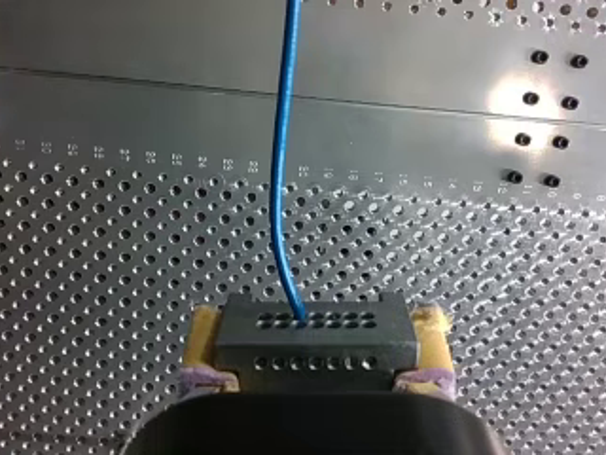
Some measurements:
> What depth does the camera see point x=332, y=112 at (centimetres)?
Approximately 45.1 centimetres
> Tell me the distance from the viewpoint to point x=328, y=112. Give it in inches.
Approximately 17.7 inches
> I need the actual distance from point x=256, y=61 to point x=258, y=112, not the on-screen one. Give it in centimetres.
Approximately 3.8 centimetres
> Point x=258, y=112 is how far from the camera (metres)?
Approximately 0.451 metres
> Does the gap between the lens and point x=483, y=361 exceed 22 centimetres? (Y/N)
Y
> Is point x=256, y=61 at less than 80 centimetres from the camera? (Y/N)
Y
